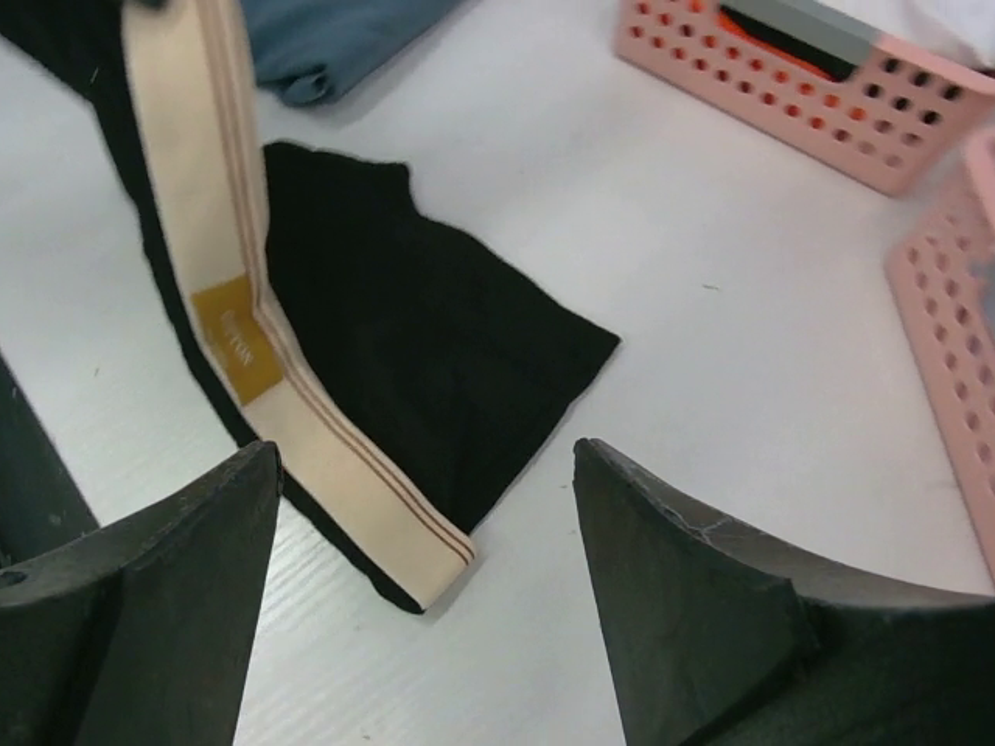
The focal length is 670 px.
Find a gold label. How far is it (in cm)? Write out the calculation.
Position in the image: (233, 334)
Endpoints: (213, 351), (264, 332)
Apparent size = √((264 − 213)² + (351 − 332)²) = 54 px
True size ≈ 2.2 cm
Distance = focal length × true size ÷ apparent size = 670 × 2.2 ÷ 54 = 27.3 cm
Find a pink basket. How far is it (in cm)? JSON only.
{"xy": [876, 123], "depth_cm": 34.8}
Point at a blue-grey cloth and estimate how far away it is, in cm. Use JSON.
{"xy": [321, 39], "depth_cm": 38.8}
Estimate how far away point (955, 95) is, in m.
0.316
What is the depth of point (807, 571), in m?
0.076
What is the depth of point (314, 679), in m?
0.266
